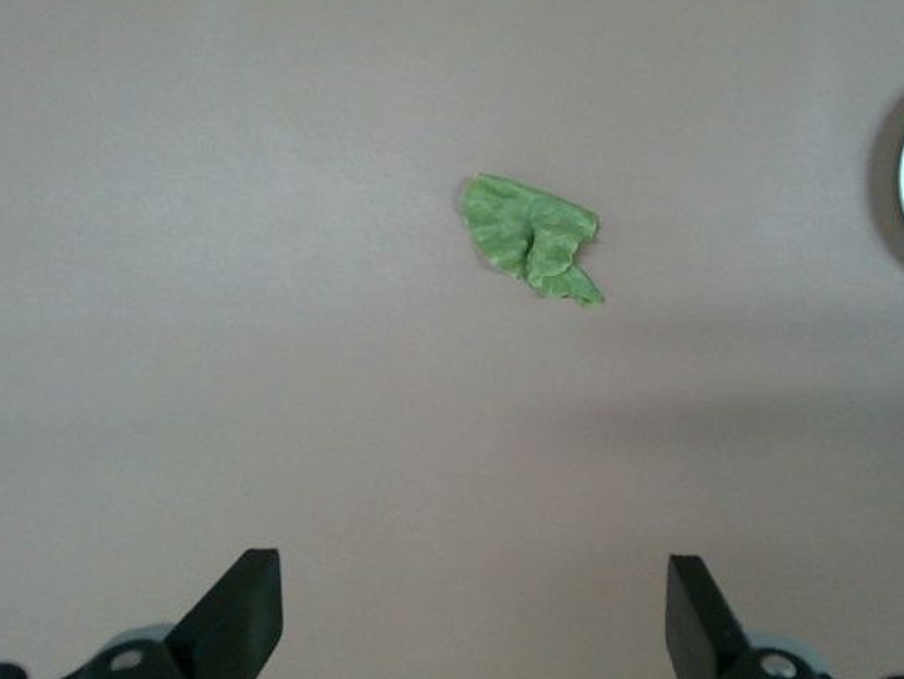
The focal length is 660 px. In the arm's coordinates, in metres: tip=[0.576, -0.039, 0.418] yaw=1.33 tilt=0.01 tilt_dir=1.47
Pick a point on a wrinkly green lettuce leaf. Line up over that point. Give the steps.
Wrinkly green lettuce leaf: at (523, 229)
Where the gripper would land: (500, 368)
Gap right in the image ≈ 0.024 m
Gap up in the image ≈ 0.121 m
Image right, in the arm's axes = (cos(yaw), sin(yaw)) = (cos(1.33), sin(1.33)) = (0.238, 0.971)
Image up, in the arm's axes = (-sin(yaw), cos(yaw)) = (-0.971, 0.238)
Move = gap right × image right + gap up × image up = 0.024 × (0.238, 0.971) + 0.121 × (-0.971, 0.238) = (-0.112, 0.052) m
Target = tip + move = (0.576, -0.039) + (-0.112, 0.052) = (0.464, 0.013) m
Distance to move = √((-0.112)² + 0.052²) = 0.123 m
Lined up already (within 0.02 m)? 0.123 ≥ 0.02, so no
